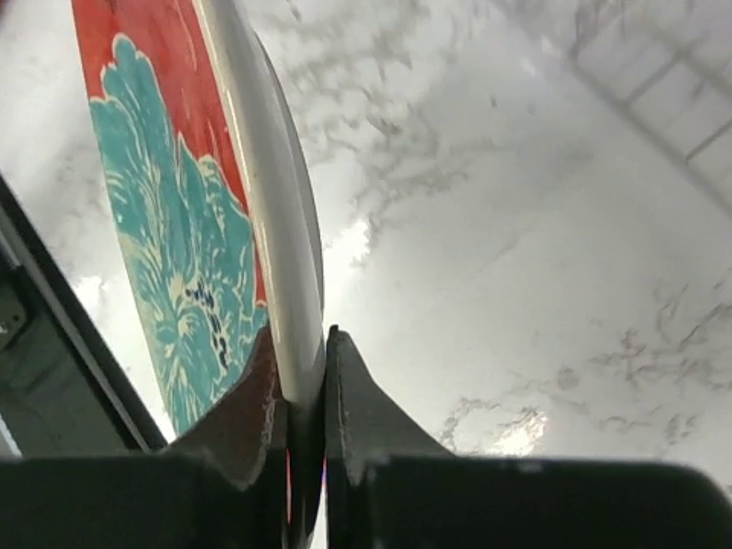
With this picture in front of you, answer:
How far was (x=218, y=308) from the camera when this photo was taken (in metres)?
0.17

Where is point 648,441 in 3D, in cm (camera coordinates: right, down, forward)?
(15.8, 9.4, 34.8)

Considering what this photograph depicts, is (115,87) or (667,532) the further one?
(115,87)

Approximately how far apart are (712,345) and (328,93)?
0.908 ft

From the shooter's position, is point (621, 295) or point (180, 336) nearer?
point (180, 336)

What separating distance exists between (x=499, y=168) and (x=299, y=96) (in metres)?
0.15

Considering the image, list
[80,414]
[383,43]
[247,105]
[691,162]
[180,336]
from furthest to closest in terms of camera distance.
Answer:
[80,414] → [383,43] → [691,162] → [180,336] → [247,105]

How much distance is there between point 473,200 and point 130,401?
32.8 cm

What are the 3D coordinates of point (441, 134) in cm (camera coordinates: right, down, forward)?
(4.7, -8.9, 38.1)

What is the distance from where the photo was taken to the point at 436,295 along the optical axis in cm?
38.8

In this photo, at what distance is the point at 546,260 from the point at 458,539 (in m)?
0.35

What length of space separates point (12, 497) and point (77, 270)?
1.736 ft

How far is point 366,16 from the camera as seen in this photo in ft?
1.29

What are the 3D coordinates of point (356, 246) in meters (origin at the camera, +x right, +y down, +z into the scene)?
(-0.007, -0.019, 0.407)

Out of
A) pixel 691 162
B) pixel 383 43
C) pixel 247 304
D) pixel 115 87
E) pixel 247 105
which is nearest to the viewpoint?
pixel 247 105

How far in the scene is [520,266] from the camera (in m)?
0.37

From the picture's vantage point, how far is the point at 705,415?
0.34m

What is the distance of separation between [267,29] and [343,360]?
366mm

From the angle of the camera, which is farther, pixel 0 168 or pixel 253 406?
pixel 0 168

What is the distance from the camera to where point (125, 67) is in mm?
172

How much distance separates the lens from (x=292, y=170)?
0.10m

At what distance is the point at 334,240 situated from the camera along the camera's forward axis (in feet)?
1.35

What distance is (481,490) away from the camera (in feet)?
0.11
